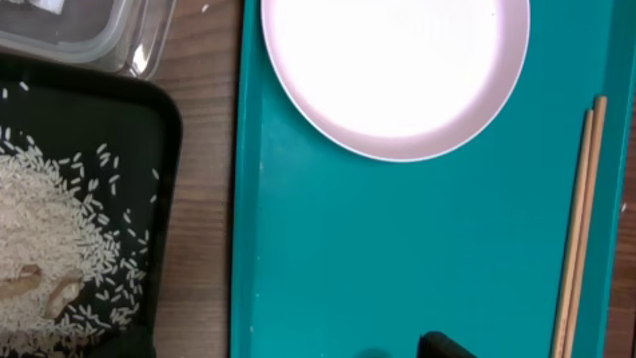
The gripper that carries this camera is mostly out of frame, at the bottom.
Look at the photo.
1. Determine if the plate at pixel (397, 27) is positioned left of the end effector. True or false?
false
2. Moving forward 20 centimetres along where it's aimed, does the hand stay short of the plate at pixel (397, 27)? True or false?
true
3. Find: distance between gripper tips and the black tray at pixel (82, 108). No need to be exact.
about 22 centimetres
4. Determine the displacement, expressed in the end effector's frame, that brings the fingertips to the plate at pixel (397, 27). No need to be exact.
8 centimetres right / 4 centimetres up / 25 centimetres forward
